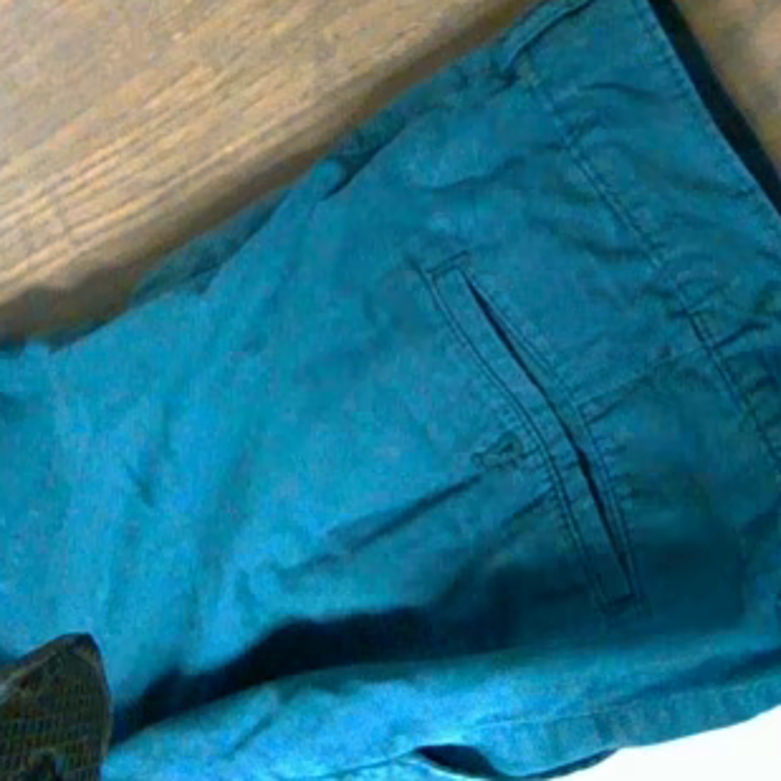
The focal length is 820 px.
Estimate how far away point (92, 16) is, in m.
0.330
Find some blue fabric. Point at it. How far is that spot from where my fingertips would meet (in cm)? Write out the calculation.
Where the fingertips would meet: pixel (503, 699), depth ~ 9.5 cm
Blue fabric: pixel (438, 491), depth ~ 33.4 cm
Ahead = object depth - fingertip depth = 33.4 - 9.5 = 23.9 cm
Right of the fingertips ~ -2.7 cm
Down from the fingertips ~ 0.3 cm
Distance = sqrt(ahead**2 + right**2 + down**2) = sqrt(23.9**2 + (-2.7)**2 + 0.3**2) = 24.1 cm
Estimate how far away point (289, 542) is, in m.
0.354
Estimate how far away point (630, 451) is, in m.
0.307
